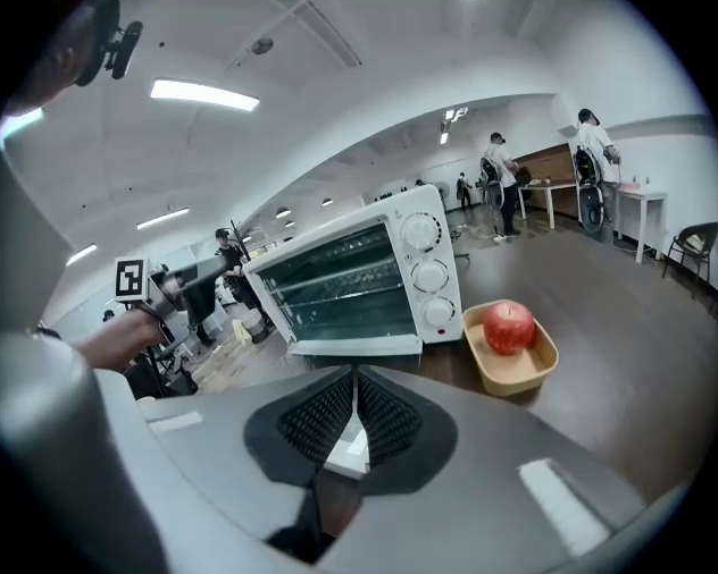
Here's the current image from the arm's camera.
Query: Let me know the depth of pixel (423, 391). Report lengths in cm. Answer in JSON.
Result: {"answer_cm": 7.2}
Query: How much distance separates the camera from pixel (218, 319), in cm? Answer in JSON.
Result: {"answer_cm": 384.3}
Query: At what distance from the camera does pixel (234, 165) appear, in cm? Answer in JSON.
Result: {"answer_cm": 293.0}
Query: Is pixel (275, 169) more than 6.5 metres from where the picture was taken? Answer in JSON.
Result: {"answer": false}
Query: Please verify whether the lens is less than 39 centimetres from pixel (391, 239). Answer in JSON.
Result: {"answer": true}
